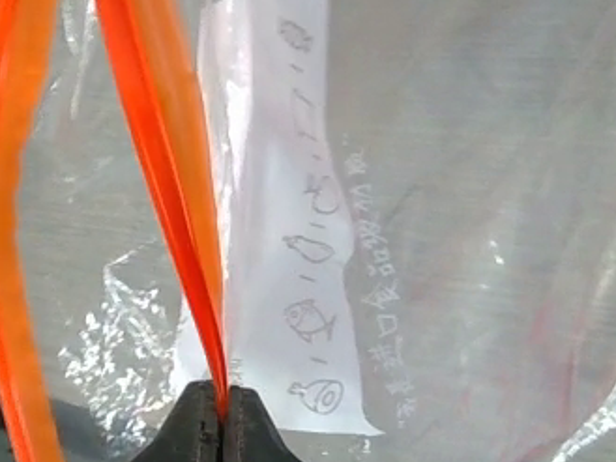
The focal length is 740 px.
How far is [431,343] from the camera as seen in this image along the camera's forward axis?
35.7 centimetres

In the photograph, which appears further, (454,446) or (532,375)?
(454,446)

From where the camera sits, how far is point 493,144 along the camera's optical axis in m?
0.32

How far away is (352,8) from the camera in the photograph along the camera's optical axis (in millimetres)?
317

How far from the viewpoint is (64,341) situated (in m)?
0.45

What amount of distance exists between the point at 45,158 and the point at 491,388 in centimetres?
26.3

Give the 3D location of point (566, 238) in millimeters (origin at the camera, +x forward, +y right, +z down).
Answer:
(319, 107, 4)

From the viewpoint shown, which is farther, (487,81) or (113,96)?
(113,96)

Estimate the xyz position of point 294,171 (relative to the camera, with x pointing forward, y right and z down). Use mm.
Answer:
(350, -7, -27)

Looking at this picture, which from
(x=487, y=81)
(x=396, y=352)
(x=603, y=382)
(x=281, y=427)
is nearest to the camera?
(x=487, y=81)

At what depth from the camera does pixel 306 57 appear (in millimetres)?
331

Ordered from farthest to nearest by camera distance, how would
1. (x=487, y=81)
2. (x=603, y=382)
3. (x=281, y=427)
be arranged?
1. (x=281, y=427)
2. (x=603, y=382)
3. (x=487, y=81)

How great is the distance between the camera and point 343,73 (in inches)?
12.90

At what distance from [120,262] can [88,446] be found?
0.494 ft

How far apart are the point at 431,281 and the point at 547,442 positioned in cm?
9.7

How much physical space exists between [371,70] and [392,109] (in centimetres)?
1.9

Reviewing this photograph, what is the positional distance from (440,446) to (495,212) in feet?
0.42

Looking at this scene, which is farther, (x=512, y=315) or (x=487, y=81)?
(x=512, y=315)

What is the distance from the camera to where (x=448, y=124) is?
32.0 centimetres

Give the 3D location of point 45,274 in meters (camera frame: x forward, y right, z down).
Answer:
(0.429, -0.158, 0.026)

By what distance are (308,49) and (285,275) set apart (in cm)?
11.0

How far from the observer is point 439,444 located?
375 millimetres

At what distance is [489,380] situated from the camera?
13.91 inches
